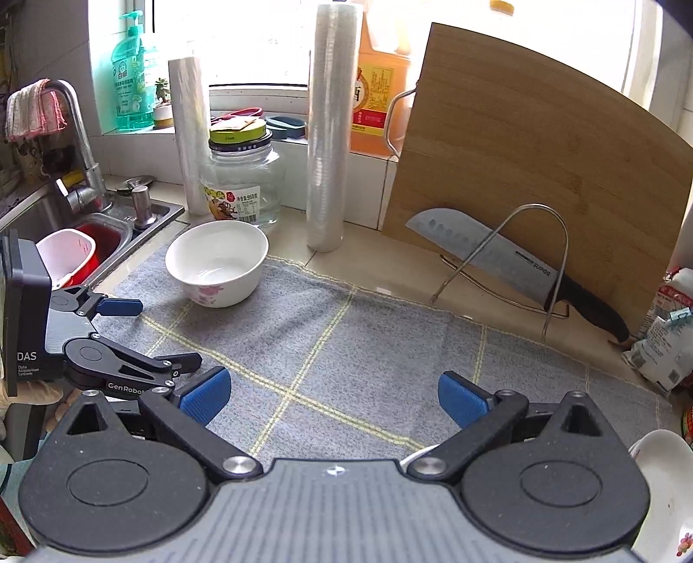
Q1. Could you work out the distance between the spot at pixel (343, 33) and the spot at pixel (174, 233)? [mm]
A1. 349 mm

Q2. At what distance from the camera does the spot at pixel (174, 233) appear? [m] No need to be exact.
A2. 0.42 m

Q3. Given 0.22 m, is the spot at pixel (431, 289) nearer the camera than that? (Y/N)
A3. N

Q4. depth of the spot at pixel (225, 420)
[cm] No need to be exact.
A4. 24 cm

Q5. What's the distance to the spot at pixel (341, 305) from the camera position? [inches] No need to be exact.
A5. 13 in

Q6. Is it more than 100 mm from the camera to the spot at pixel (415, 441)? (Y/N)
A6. Y

